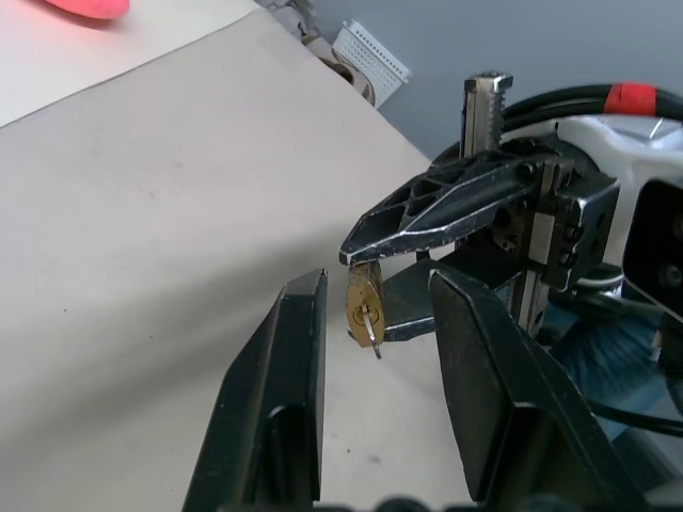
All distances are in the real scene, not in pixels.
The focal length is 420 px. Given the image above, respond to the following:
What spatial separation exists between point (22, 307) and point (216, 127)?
0.20 metres

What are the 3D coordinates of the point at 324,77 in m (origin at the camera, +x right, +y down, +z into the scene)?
(-0.020, -0.215, 0.500)

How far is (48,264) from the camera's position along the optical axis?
0.18 meters

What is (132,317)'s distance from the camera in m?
0.20

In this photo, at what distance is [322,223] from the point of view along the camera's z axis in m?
0.34

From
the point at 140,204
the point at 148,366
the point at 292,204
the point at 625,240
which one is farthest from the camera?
the point at 292,204

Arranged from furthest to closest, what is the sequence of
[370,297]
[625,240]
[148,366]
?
[148,366], [625,240], [370,297]

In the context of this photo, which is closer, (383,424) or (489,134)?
(489,134)

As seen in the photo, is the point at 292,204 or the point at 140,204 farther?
the point at 292,204

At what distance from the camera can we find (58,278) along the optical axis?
183 mm

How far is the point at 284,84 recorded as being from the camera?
42.2 cm

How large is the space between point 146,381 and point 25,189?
106mm

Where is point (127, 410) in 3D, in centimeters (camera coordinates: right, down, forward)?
(-8.8, 6.2, 17.2)

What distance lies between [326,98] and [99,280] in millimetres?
347

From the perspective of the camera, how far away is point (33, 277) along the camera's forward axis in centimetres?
17.6

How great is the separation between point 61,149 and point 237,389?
215 mm

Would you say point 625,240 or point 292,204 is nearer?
point 625,240

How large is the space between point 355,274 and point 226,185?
20.5 cm

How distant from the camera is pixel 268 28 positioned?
0.47 meters

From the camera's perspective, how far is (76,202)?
20.9cm

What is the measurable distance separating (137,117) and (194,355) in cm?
16.2

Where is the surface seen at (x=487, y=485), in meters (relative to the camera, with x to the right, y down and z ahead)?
(0.024, 0.037, 0.069)

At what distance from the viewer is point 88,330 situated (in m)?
0.18
